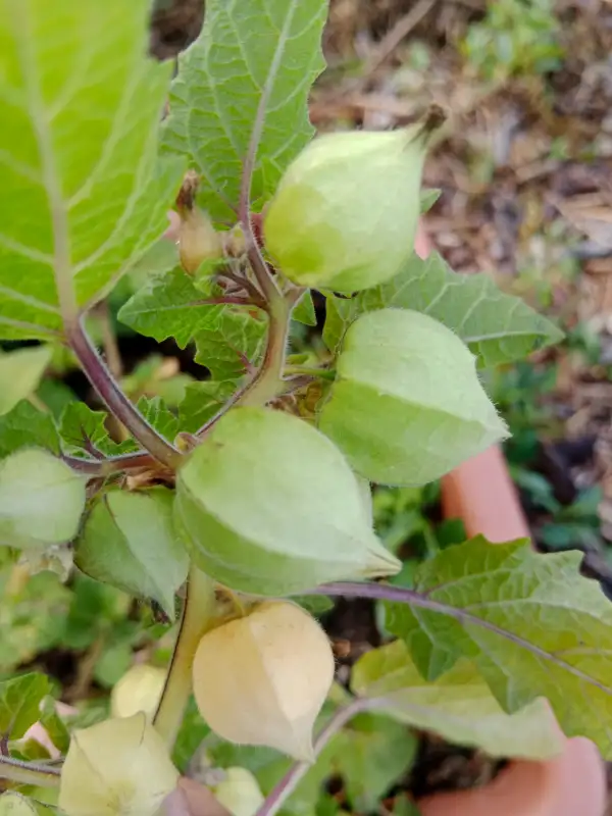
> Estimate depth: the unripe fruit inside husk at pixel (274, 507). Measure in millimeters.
Approx. 202 millimetres
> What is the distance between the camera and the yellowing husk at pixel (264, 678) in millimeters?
Approx. 228 millimetres
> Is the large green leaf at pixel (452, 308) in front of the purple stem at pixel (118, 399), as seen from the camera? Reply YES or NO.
NO
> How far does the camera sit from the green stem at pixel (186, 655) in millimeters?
Approx. 246 millimetres
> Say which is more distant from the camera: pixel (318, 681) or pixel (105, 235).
Pixel (318, 681)
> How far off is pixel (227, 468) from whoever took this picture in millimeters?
Approx. 205 millimetres
